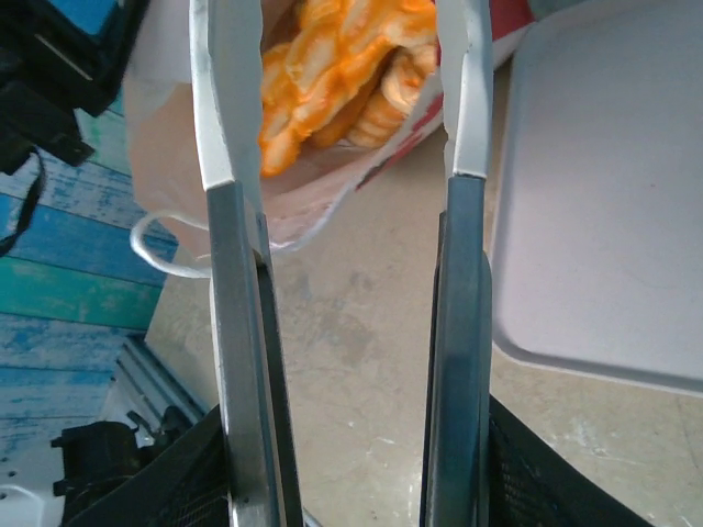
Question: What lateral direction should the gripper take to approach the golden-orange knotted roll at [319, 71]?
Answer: left

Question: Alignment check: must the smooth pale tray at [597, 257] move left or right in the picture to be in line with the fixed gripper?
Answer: left

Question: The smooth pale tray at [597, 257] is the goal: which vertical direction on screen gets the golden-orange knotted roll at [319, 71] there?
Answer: down

